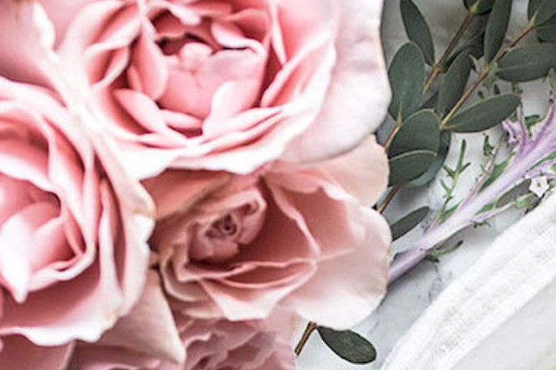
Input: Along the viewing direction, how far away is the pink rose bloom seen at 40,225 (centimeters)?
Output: Its depth is about 37.7cm.
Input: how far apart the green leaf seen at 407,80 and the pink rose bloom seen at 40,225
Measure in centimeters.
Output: Best guess: 14.8cm.
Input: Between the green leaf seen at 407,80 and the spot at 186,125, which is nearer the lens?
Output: Pretty sure it's the spot at 186,125.
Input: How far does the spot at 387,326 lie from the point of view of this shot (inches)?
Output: I'd say 21.0in.
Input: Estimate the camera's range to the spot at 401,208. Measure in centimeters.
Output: Somewhere near 53.3cm.
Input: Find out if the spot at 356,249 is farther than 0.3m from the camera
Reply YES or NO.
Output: YES
